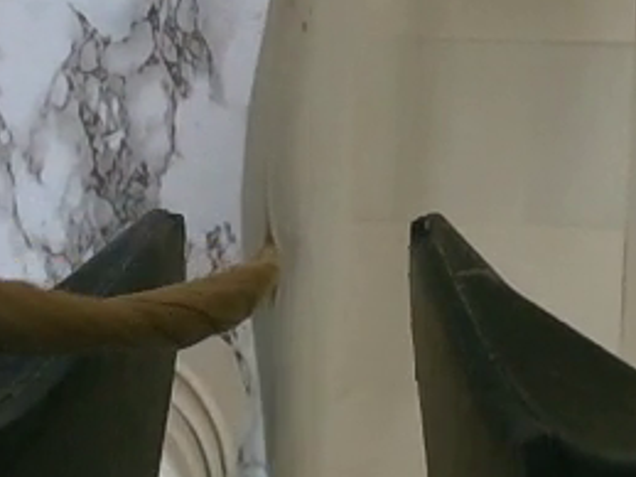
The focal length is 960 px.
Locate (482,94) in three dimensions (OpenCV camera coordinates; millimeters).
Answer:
(55, -48, 317)

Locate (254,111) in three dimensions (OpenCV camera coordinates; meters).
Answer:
(-0.026, -0.051, 0.387)

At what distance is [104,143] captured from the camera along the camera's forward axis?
394 mm

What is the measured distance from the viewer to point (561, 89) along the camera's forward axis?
0.32 meters

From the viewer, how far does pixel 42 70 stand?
39.3 cm

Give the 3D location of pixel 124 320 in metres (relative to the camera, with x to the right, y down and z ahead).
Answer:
(-0.020, 0.008, 0.103)

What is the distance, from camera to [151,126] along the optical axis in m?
0.39

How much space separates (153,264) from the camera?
4.82 inches

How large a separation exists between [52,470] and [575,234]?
258 mm

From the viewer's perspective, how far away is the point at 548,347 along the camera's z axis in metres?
0.09

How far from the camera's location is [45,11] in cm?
39.0

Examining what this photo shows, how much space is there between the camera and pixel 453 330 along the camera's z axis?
10.1 centimetres

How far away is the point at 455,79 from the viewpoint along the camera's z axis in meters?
0.32
